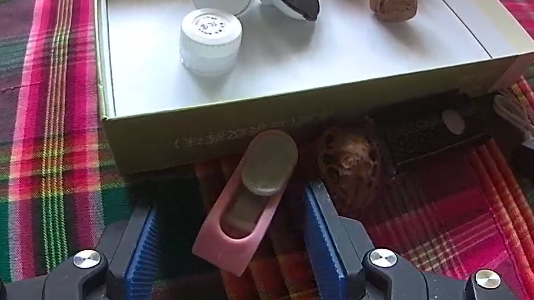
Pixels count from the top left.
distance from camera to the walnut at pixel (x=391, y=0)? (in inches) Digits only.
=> 7.4
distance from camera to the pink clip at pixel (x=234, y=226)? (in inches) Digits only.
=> 4.1
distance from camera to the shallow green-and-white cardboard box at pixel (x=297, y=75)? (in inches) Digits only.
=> 6.6
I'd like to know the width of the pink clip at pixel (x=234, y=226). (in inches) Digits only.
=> 0.7
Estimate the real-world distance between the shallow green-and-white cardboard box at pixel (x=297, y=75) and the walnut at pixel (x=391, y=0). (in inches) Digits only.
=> 3.1
